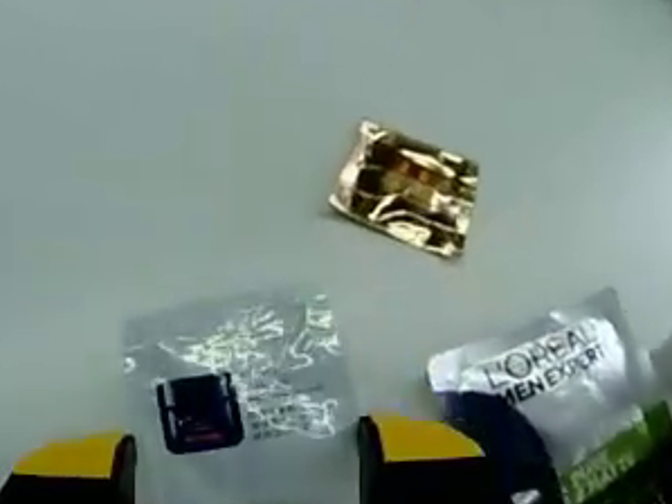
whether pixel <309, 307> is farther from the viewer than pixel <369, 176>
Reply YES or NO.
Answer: NO
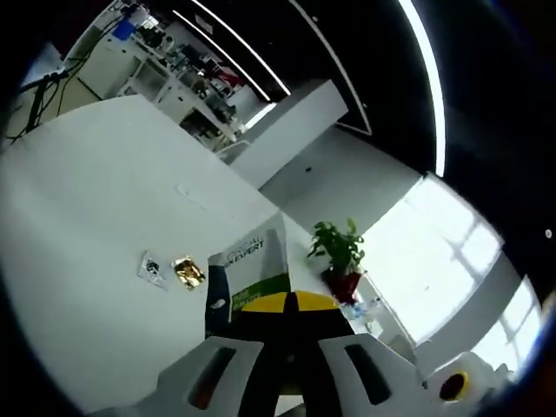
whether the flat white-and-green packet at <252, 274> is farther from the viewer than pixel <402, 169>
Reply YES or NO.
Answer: NO
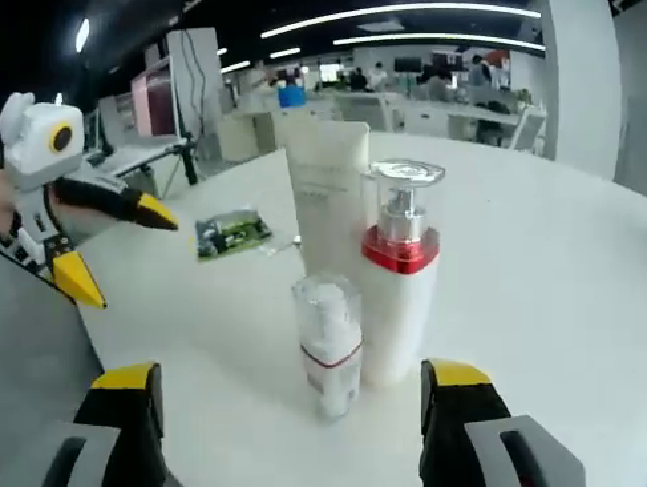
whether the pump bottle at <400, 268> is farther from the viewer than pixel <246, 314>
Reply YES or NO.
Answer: NO
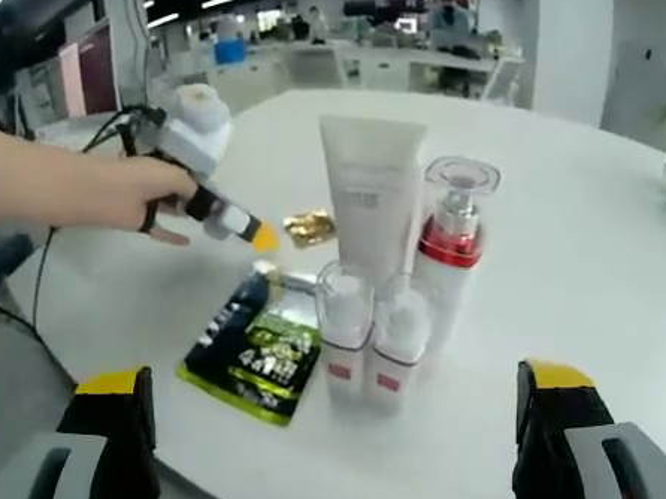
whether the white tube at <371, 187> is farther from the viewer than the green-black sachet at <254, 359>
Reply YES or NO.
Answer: NO
